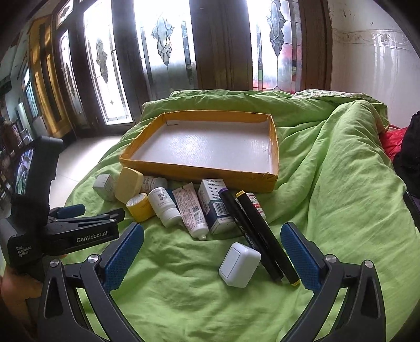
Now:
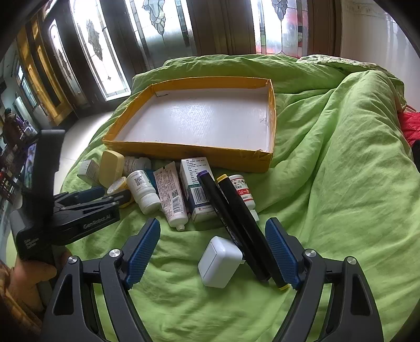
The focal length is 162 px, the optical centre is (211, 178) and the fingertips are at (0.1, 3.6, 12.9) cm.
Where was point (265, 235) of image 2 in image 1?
[280, 241]
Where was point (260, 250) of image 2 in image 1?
[275, 254]
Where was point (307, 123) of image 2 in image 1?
[303, 151]
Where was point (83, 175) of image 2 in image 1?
[100, 187]
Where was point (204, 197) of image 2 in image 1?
[224, 210]
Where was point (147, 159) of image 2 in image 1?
[164, 179]
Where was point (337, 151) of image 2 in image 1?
[328, 169]
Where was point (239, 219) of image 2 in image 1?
[256, 227]
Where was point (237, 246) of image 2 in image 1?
[256, 250]
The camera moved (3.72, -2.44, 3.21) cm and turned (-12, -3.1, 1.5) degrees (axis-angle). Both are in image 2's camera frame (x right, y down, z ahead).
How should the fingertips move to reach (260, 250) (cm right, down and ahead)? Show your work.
Same point in image 1: (275, 254)
Lens distortion: large, but it mostly cancels out here
With the camera's turn undone = (275, 254) rotated by (12, 3.1, -1.5) degrees = (282, 215)
Disparity in y = 215 - 250 = -35 px
Pixels from centre = 215 - 178 = 37 px
Depth = (focal length * move down - pixels from centre * move ahead) / disparity = (162 * (-2.44) - 37 * 3.21) / (-35) = (-395.28 - 118.77) / (-35) = -514.05 / (-35) = 14.7 cm
Right of the camera ≈ 5.0 cm
Down from the camera ≈ 7.3 cm
From the fingertips = (right, down, depth) - fingertips = (5.0, 7.3, 14.7) - (0.1, 3.6, 12.9) = (4.9, 3.7, 1.8) cm
Would closing now pinch that exact spot? no
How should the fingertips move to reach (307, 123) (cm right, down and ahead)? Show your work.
Same point in image 1: (303, 151)
Lens distortion: too large to triangulate
Depth by eye ≈ 25.4 cm
Right of the camera ≈ 18.2 cm
Down from the camera ≈ -10.4 cm
From the fingertips = (right, down, depth) - fingertips = (18.2, -10.4, 25.4) - (0.1, 3.6, 12.9) = (18.1, -14.0, 12.5) cm
Would closing now pinch that exact spot? no
